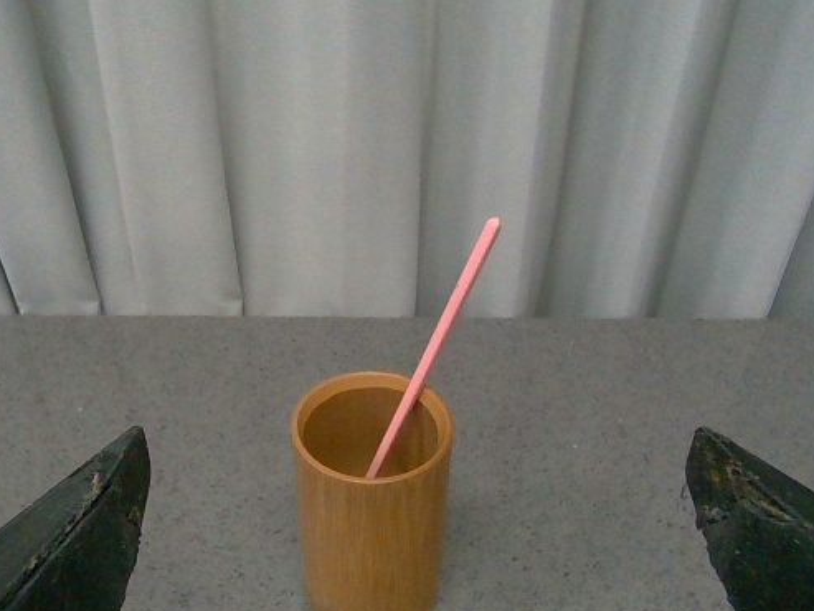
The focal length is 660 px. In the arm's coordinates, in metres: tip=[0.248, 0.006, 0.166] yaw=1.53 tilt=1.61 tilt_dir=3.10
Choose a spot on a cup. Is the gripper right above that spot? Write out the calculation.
Cup: pixel (370, 532)
Where the gripper would land: below the image
Gap right in the image ≈ -0.004 m
Gap up in the image ≈ 0.142 m
Image right, in the arm's axes = (cos(yaw), sin(yaw)) = (cos(1.53), sin(1.53)) = (0.041, 0.999)
Image up, in the arm's axes = (-sin(yaw), cos(yaw)) = (-0.999, 0.041)
Move = gap right * image right + gap up * image up = -0.004 * (0.041, 0.999) + 0.142 * (-0.999, 0.041) = (-0.142, 0.002) m
Goal = tip + move = (0.248, 0.006) + (-0.142, 0.002) = (0.106, 0.008) m
Length of the move = sqrt((-0.142)^2 + 0.002^2) = 0.142 m
Lined up (within 0.02 m)? 0.142 >= 0.02, so no
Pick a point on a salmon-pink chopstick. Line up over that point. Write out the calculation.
Salmon-pink chopstick: pixel (491, 230)
Where the gripper would land: below the image
Gap right in the image ≈ 0.060 m
Gap up in the image ≈ 0.224 m
Image right, in the arm's axes = (cos(yaw), sin(yaw)) = (cos(1.53), sin(1.53)) = (0.041, 0.999)
Image up, in the arm's axes = (-sin(yaw), cos(yaw)) = (-0.999, 0.041)
Move = gap right * image right + gap up * image up = 0.060 * (0.041, 0.999) + 0.224 * (-0.999, 0.041) = (-0.221, 0.069) m
Goal = tip + move = (0.248, 0.006) + (-0.221, 0.069) = (0.027, 0.075) m
Length of the move = sqrt((-0.221)^2 + 0.069^2) = 0.232 m
Lined up before the move (within 0.02 m)? 0.232 >= 0.02, so no
